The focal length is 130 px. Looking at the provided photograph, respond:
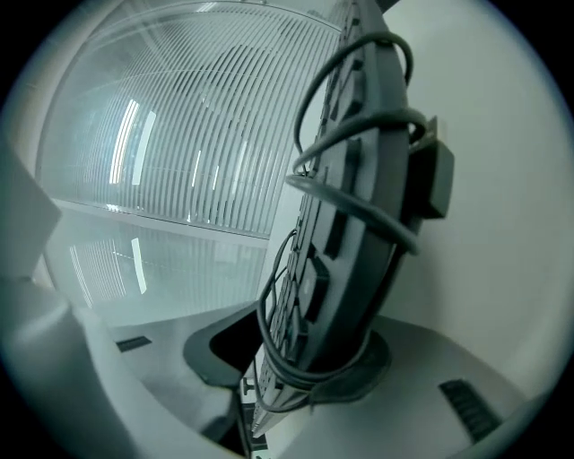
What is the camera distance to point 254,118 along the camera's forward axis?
322 mm

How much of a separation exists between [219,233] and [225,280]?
0.579 feet

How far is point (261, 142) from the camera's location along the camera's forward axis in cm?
34.9

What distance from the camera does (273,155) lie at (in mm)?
368

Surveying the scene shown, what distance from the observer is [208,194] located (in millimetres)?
356

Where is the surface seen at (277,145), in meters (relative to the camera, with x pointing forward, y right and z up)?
(0.361, -0.027, 0.251)

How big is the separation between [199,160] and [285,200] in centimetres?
28.1

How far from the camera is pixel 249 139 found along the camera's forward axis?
1.111 ft

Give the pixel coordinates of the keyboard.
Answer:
(384,175)

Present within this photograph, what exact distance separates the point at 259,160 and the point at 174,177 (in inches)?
10.22

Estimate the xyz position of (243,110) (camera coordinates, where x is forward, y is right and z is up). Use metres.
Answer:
(0.307, -0.126, 0.349)

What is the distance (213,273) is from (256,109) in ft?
1.760

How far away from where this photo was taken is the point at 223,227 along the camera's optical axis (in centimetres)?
38.9

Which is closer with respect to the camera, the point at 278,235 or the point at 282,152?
the point at 278,235

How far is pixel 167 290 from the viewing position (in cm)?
38.7

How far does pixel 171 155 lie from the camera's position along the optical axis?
0.965ft

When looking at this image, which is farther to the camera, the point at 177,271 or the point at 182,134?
the point at 177,271
